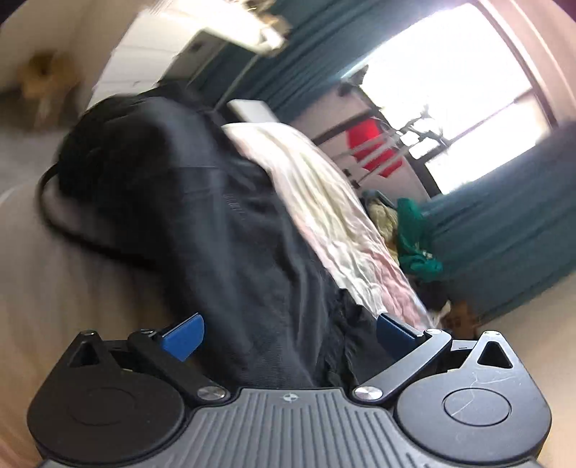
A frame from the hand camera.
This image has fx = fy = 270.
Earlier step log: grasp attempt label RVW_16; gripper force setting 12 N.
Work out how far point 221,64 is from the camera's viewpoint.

Roughly 1.61m from the viewpoint.

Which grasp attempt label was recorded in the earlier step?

The label was RVW_16.

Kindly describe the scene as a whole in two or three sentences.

The scene is a bedroom viewed at a tilt, with a dark cover bunched and spread over a bed that has pale, patterned bedding. Bright light enters through a window flanked by blue-grey curtains, and a red item stands out near it. The grey and black gripper, with blue details, occupies the bottom of the view.

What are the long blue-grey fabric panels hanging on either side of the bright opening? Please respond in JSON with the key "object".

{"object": "curtains"}

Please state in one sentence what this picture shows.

The picture shows a tilted view of a bedroom in which a rumpled dark cover lies across a bed with light patterned bedding, with a gripper visible at the bottom edge.

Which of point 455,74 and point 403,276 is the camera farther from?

That would be point 455,74.

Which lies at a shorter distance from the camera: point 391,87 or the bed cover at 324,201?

The bed cover at 324,201.

